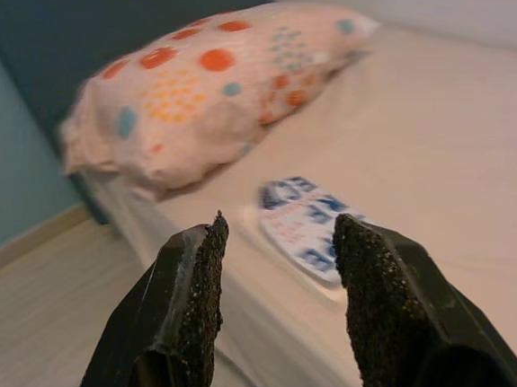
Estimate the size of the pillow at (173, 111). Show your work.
Real size ≈ 74.0 cm
Endpoints: (66, 166), (361, 16)
Size in the image = √((361 - 66)² + (166 - 16)²) = 331 px
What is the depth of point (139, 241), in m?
0.718
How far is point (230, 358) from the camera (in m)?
0.629
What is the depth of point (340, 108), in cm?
75.8
